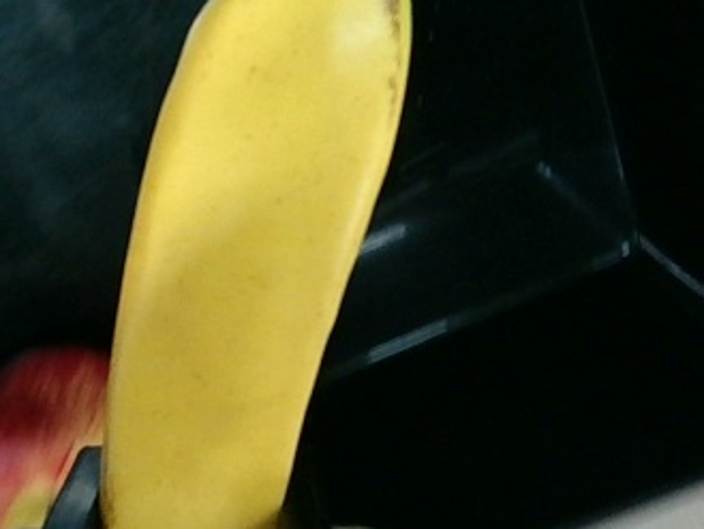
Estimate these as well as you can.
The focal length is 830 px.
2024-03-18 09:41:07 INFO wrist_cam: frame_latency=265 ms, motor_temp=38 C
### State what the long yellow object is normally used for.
Eating

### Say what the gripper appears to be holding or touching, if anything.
A banana

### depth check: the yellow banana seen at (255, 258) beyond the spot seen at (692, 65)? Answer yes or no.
no

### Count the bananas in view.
There is one banana.

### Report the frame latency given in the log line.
265 ms

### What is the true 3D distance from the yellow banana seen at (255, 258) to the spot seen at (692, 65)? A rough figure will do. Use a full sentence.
The vector from the yellow banana seen at (255, 258) to the spot seen at (692, 65) has a length of 17 cm.

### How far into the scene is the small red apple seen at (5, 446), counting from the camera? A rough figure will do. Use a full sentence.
Relative to the camera, the small red apple seen at (5, 446) sits at a depth of 25 cm.

